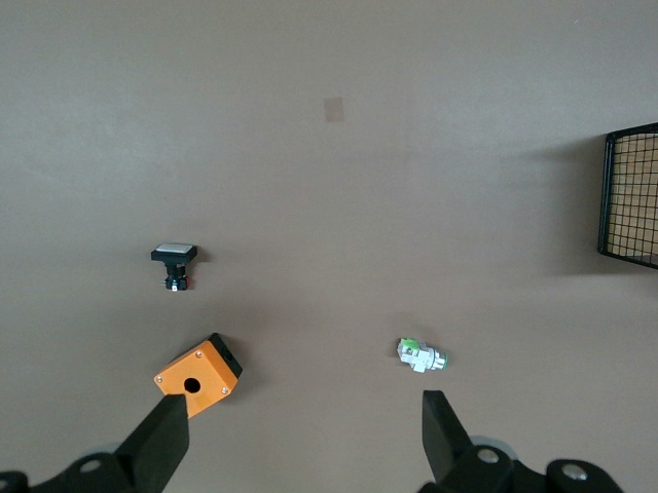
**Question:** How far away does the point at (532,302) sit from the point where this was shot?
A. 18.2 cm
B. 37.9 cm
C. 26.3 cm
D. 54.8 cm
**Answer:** D

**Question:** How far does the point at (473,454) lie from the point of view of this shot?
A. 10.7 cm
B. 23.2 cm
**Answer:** A

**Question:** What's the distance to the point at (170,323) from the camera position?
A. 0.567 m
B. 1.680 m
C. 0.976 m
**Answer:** A

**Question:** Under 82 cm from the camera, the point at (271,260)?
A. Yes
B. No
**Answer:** A

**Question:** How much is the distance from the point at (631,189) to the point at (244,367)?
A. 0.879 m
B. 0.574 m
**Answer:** B

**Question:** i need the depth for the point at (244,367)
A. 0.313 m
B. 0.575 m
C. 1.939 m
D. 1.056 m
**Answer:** B

